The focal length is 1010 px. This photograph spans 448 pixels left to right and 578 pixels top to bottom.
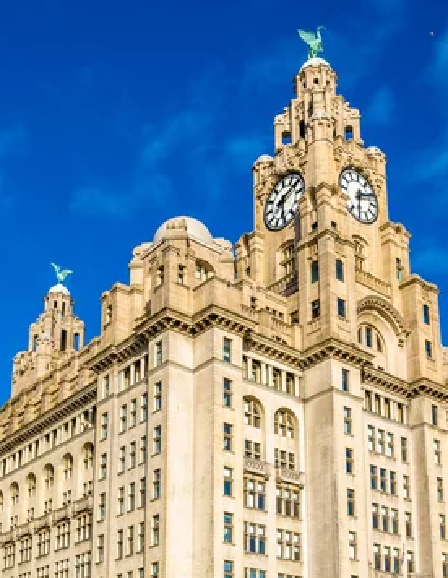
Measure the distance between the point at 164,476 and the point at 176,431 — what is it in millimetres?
3830

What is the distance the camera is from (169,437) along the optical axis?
258 ft

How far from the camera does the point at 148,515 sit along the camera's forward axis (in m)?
78.3

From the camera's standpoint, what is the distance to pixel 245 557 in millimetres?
77698

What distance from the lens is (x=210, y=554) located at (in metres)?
74.7

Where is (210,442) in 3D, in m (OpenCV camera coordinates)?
(-1.08, 12.05, 78.32)

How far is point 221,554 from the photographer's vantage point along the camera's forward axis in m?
75.1

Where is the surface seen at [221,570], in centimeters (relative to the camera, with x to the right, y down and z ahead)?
(-18, 2113, 7465)

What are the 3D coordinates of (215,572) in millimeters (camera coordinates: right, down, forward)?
(-660, 21071, 74017)

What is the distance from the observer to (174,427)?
79.3 metres

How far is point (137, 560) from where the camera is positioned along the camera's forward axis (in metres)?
78.7

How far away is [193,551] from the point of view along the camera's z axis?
76347 mm

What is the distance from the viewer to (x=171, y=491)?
7709 centimetres

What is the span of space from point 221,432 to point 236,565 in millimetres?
10271
